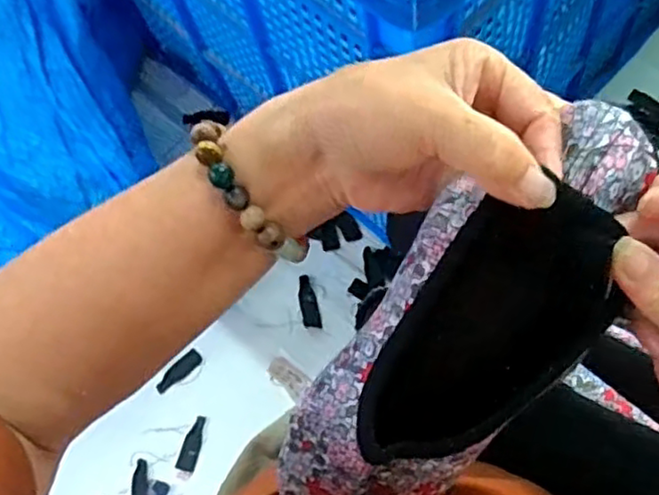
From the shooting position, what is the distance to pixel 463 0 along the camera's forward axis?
22.61 inches

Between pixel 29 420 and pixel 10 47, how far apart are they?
840 millimetres

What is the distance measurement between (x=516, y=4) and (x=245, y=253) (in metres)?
0.50

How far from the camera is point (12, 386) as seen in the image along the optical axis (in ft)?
0.97

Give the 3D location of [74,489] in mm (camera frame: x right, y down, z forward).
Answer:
(-336, 331, 924)

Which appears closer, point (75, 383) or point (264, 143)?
point (264, 143)

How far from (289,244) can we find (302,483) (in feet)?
0.43

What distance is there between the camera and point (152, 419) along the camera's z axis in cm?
94.6

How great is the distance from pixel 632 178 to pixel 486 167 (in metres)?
0.07

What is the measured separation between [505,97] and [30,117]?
0.89 meters

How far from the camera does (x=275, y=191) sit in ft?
0.91

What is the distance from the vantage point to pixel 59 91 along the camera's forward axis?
0.99 metres

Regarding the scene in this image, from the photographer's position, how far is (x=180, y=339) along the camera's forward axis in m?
0.31

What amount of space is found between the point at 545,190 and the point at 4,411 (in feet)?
0.79

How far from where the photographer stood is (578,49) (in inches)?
34.93

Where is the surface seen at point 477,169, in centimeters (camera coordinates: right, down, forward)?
(5.4, -2.7, 23.3)

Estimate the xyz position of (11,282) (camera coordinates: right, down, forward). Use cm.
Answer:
(-12.8, 1.7, 30.2)

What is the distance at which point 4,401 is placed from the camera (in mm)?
298

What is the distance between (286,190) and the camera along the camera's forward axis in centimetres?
27.8
